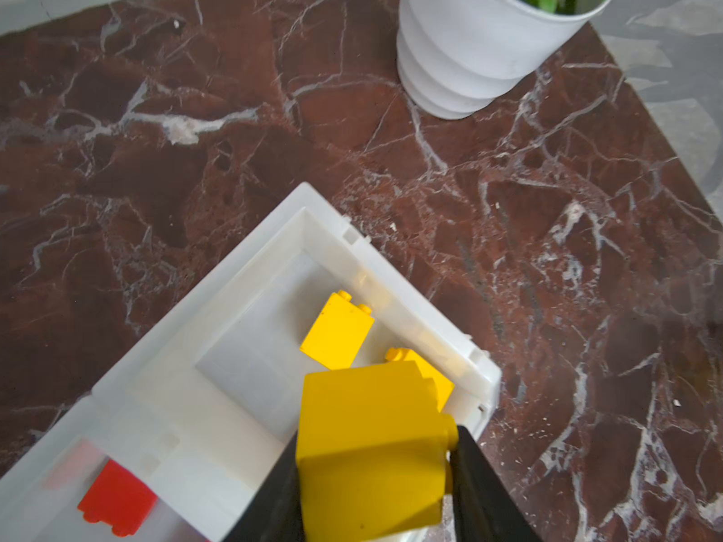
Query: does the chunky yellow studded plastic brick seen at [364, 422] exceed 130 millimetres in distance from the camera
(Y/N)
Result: N
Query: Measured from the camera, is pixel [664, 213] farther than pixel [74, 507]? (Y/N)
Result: Y
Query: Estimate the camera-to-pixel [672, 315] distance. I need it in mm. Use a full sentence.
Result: Along the camera's viewing axis, pixel [672, 315] is 288 millimetres out.
